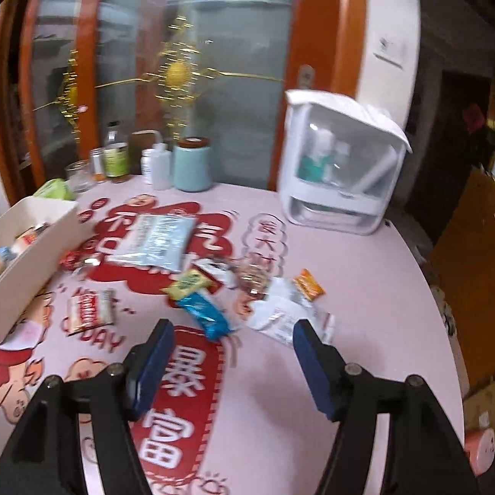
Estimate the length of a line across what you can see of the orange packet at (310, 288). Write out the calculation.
Physical span ≈ 4.9 cm
Edge pixels: (299, 274), (318, 298)
Apparent span = √((318 − 299)² + (298 − 274)²) = 31 px
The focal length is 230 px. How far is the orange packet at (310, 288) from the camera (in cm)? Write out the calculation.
Depth = focal length × physical span / apparent span = 230 × 4.9 / 31 = 36.4 cm
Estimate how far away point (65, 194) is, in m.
0.515
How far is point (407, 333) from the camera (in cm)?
31.2
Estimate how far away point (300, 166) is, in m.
0.427
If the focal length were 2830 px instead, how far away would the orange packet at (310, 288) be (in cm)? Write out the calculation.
Depth = focal length × physical span / apparent span = 2830 × 4.9 / 31 = 447.3 cm
